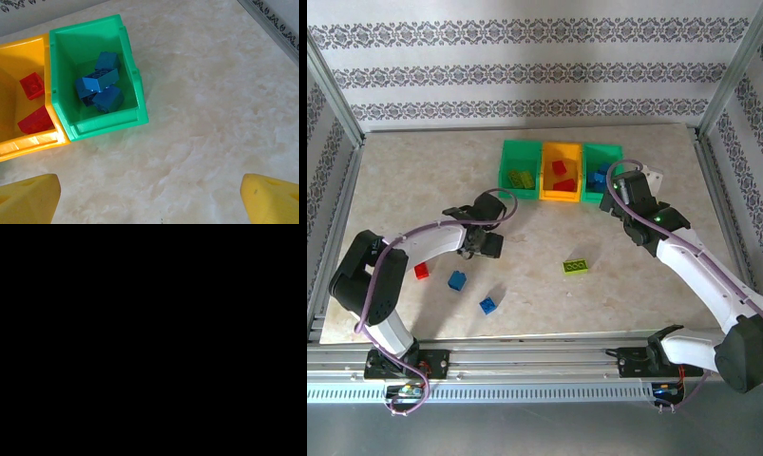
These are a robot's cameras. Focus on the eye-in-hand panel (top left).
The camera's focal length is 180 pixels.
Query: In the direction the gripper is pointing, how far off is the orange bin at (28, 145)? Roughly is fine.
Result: About 154 millimeters.
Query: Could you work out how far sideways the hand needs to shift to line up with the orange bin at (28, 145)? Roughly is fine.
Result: Left 179 millimeters.
